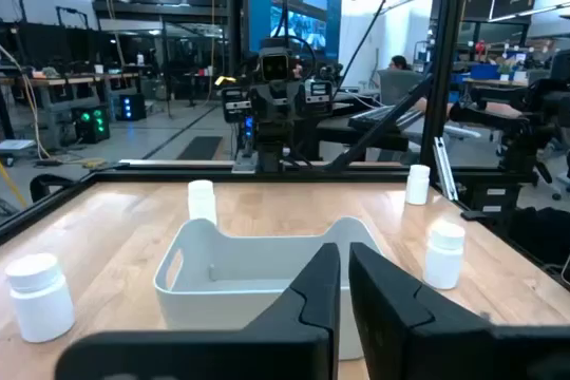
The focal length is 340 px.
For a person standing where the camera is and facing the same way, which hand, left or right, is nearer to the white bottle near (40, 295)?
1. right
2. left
2. left
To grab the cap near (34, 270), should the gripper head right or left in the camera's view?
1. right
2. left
2. left
